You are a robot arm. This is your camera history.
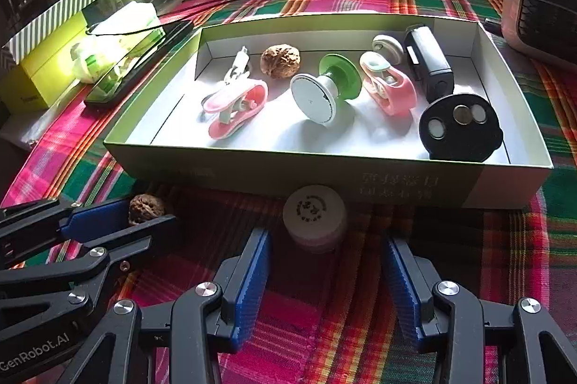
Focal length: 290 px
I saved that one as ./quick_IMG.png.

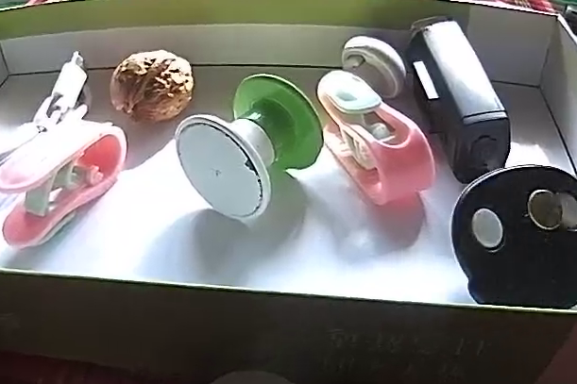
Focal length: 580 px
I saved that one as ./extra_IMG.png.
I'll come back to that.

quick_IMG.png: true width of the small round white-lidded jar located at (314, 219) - 2.8 cm
